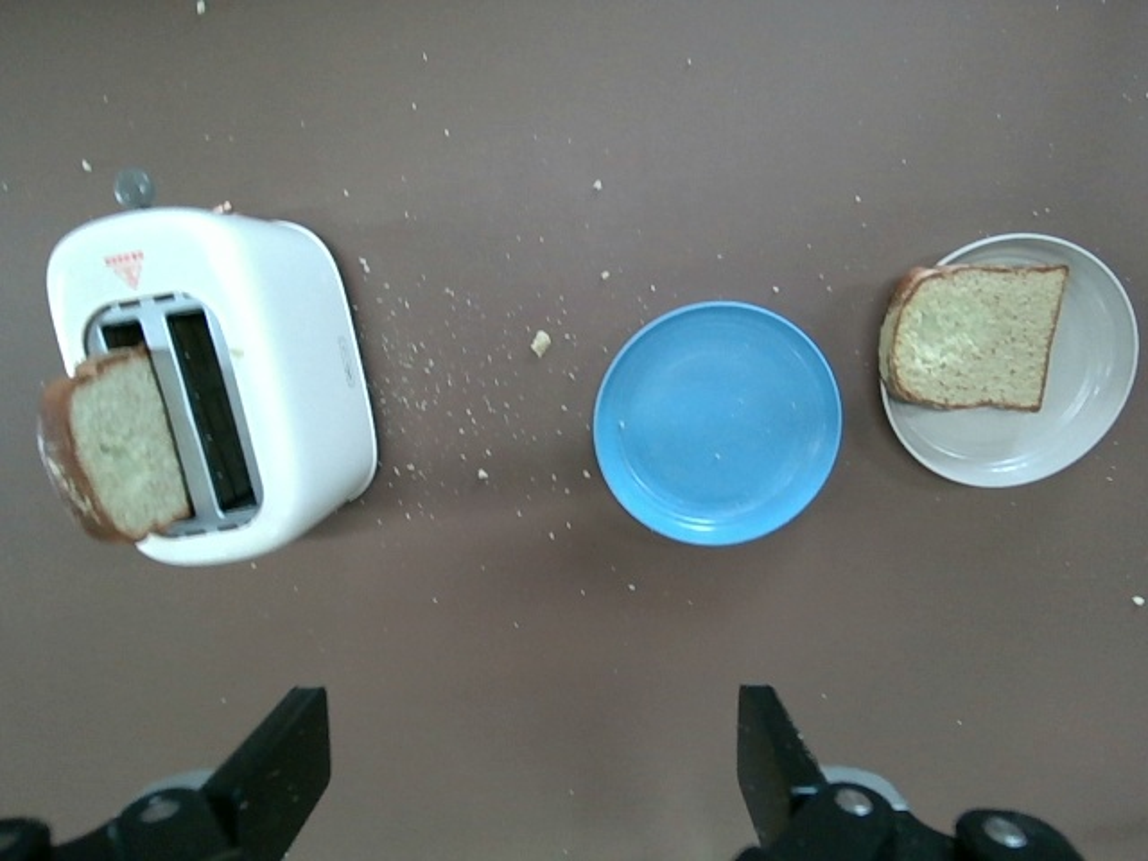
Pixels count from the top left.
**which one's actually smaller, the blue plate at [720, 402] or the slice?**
The slice.

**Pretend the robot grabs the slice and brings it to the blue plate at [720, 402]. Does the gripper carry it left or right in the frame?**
Left.

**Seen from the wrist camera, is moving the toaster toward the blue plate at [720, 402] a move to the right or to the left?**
Right.

